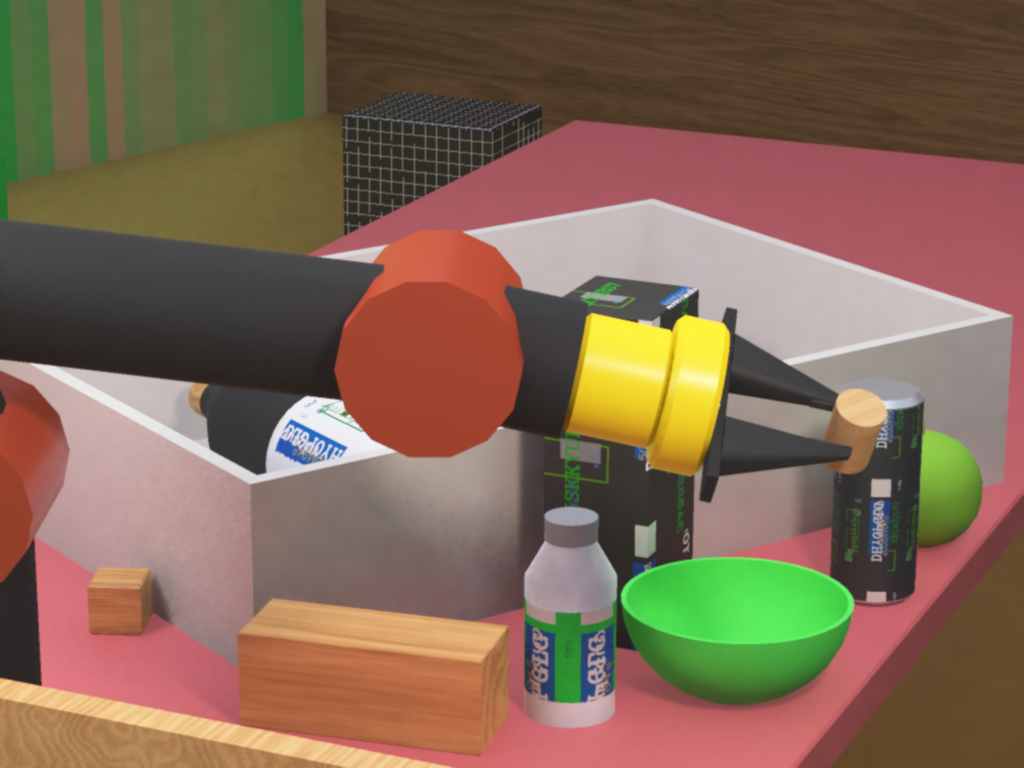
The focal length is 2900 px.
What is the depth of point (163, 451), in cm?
173.1
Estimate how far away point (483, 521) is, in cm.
175.4
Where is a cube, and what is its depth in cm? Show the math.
Position in the image: (119, 601)
Endpoints: (119, 567), (119, 634)
Size in the image = 634 - 567 = 67 px
Physical size ≈ 4.1 cm
Depth = focal length · physical size / size in the image = 2900 · 4.1 / 67 = 177.5 cm
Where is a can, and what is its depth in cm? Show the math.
Position in the image: (881, 504)
Endpoints: (870, 606), (881, 379)
Size in the image = √((881 - 870)² + (606 - 379)²) = 227 px
Physical size ≈ 14.0 cm
Depth = focal length · physical size / size in the image = 2900 · 14.0 / 227 = 178.9 cm
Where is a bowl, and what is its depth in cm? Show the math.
Position in the image: (736, 615)
Endpoints: (628, 631), (848, 631)
Size in the image = 848 - 628 = 220 px
Physical size ≈ 12.4 cm
Depth = focal length · physical size / size in the image = 2900 · 12.4 / 220 = 163.5 cm
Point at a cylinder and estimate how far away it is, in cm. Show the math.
Position in the image: (855, 427)
Endpoints: (837, 471), (867, 391)
Size in the image = √((867 - 837)² + (471 - 391)²) = 85 px
Physical size ≈ 4.3 cm
Depth = focal length · physical size / size in the image = 2900 · 4.3 / 85 = 146.7 cm
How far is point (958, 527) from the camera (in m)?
1.865
